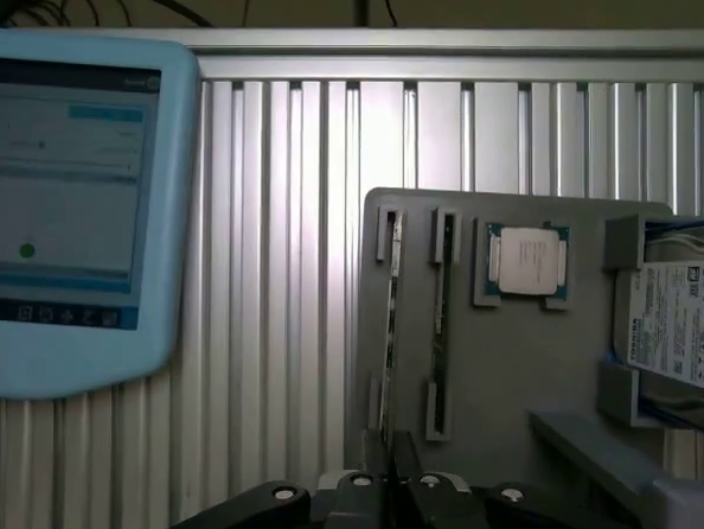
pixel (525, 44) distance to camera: 0.32 meters
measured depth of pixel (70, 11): 1.25 meters
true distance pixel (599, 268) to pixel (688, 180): 0.09 meters
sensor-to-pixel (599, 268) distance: 0.31 meters
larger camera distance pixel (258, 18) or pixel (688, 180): Pixel (258, 18)
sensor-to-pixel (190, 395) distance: 0.32 meters
